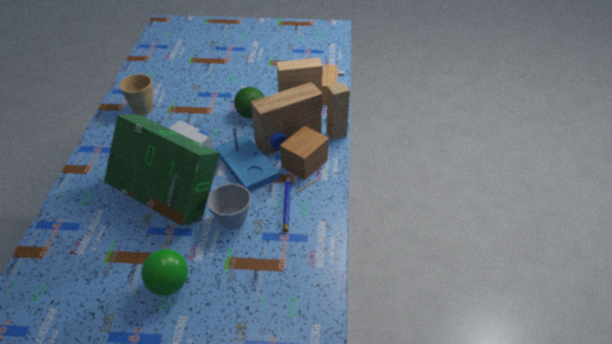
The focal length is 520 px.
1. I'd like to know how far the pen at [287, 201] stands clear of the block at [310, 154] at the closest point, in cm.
1.1
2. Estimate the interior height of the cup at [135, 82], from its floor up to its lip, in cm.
6.2
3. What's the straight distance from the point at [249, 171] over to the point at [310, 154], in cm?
11.3
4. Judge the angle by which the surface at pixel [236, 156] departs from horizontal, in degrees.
0
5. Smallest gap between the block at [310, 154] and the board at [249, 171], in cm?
1.7
